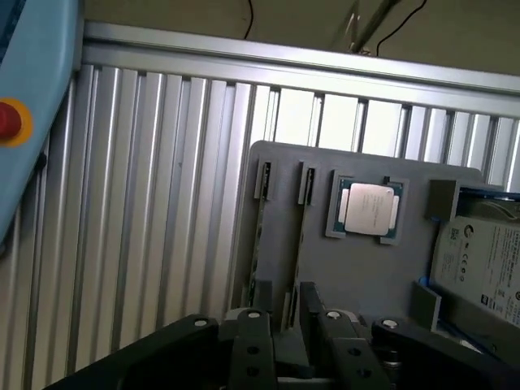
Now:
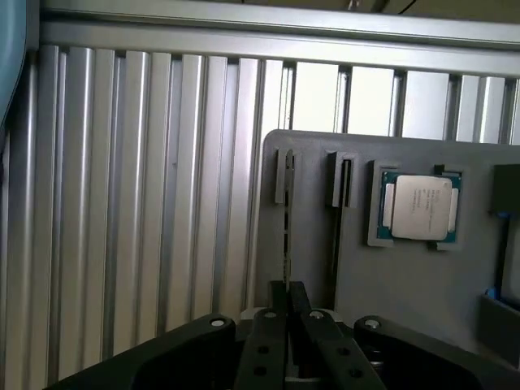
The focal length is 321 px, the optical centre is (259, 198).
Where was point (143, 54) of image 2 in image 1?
[160, 75]
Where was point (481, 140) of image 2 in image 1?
[424, 159]
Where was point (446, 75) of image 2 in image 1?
[399, 105]
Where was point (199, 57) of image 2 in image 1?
[204, 80]
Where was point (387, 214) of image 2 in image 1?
[342, 212]
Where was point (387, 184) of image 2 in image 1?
[344, 189]
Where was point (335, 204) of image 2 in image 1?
[300, 202]
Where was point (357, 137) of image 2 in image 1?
[322, 150]
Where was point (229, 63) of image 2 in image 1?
[227, 86]
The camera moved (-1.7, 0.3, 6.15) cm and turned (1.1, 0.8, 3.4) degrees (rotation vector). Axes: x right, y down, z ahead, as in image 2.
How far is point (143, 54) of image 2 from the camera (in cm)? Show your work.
Same point in image 1: (160, 75)
Lens distortion: small
Without the rotation = (160, 75) rotated by (-1.1, -0.8, -3.4) degrees = (149, 88)
Parallax in y = 88 - 54 = 34 px
Pixels from centre = 88 - 198 = -110 px
Depth = (focal length × move down - pixels from centre × move ahead) / parallax = (321 × 0.3 - (-110) × 6.15) / 34 = (96.3 - (-676.5)) / 34 = 772.8 / 34 = 22.7 cm
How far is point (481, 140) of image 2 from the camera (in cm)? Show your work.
Same point in image 1: (424, 159)
Lens distortion: small
Without the rotation = (424, 159) rotated by (-1.1, -0.8, -3.4) degrees = (416, 156)
Parallax in x = 416 - 481 = -65 px
Pixels from centre = 416 - 259 = 157 px
Depth = (focal length × move right - pixels from centre × move ahead) / parallax = (321 × (-1.7) - 157 × 6.15) / (-65) = (-545.7 - 965.55) / (-65) = -1511.25 / (-65) = 23.2 cm
